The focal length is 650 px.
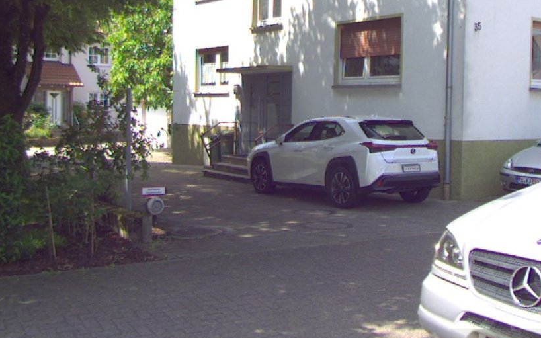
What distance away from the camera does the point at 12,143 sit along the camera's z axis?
6155mm

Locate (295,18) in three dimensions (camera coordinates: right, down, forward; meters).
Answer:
(0.60, -3.41, 15.19)

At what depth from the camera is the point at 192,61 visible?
66.8 feet

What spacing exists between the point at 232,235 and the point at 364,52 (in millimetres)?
7146

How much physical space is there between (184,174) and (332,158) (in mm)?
5616

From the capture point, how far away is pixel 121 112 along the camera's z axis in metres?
8.02

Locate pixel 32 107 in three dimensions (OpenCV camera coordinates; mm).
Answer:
(-12879, -3200, 35191)

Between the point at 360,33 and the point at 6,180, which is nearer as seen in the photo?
the point at 6,180

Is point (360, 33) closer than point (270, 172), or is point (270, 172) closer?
point (270, 172)

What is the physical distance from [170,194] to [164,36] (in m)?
15.3

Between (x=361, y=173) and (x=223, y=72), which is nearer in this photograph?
(x=361, y=173)

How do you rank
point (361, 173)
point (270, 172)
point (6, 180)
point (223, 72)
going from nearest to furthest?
point (6, 180), point (361, 173), point (270, 172), point (223, 72)

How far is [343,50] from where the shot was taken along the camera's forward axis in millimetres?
14119

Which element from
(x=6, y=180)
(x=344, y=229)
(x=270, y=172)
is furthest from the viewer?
(x=270, y=172)

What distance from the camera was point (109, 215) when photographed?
25.9 feet

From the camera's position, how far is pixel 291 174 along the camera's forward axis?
470 inches

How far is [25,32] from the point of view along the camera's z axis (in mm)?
10478

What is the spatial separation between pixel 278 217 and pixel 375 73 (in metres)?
5.51

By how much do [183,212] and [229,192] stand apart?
105 inches

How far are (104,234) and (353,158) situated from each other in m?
4.49

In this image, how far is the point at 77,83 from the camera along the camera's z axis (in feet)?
132

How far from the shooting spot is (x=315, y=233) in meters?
7.71

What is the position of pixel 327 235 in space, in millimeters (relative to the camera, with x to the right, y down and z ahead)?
(664, 735, 7566)
